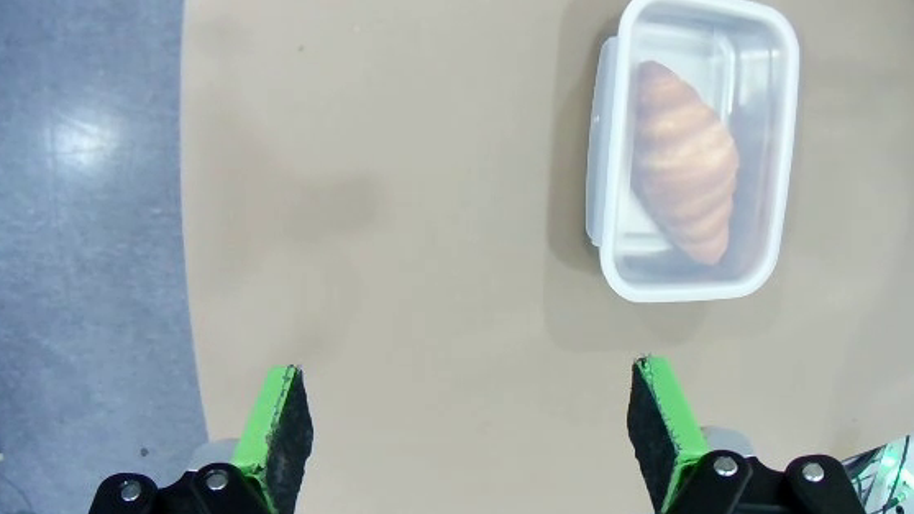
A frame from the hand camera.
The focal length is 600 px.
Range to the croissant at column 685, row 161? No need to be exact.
about 41 cm
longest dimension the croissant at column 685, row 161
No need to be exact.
about 12 cm
